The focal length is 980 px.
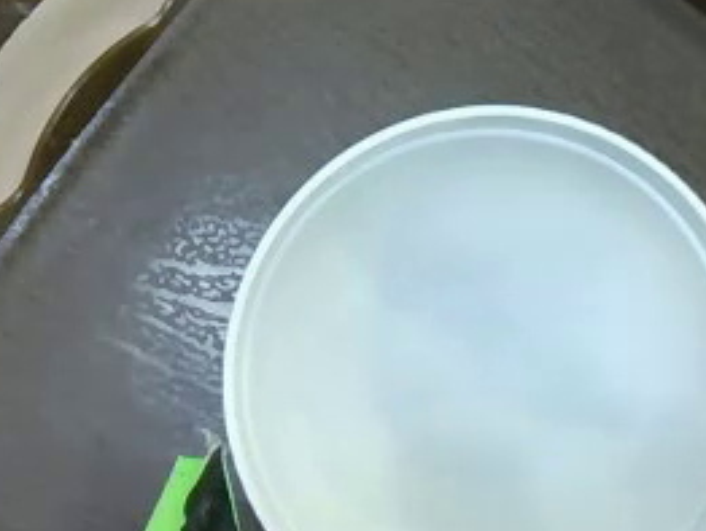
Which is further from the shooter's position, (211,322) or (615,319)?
(211,322)

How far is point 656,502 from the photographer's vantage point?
0.201m

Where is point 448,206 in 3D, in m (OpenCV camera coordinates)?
(0.021, -0.013, 0.216)

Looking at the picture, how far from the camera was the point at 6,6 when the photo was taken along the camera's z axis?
0.225m

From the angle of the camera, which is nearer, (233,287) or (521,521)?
(521,521)

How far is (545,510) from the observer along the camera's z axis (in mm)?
215

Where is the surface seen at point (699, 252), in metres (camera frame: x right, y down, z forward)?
(0.075, -0.002, 0.203)

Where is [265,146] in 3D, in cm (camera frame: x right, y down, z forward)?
(-2.3, -3.1, 25.3)

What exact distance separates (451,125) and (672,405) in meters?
0.079

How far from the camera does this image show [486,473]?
8.61 inches

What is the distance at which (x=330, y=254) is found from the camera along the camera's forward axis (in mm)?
211

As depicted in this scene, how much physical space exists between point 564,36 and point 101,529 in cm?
17.9

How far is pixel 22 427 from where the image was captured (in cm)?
24.6

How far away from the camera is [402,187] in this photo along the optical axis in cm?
21.0

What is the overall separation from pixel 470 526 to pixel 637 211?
8.0 cm

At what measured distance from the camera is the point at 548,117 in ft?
0.654

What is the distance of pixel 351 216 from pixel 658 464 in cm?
8.7

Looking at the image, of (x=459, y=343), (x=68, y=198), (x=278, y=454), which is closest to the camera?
(x=278, y=454)

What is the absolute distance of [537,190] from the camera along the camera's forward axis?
213mm

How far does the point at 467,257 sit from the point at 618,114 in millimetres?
65

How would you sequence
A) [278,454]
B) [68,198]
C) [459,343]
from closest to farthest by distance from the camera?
1. [278,454]
2. [459,343]
3. [68,198]

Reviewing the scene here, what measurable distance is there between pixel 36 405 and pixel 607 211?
5.99 inches
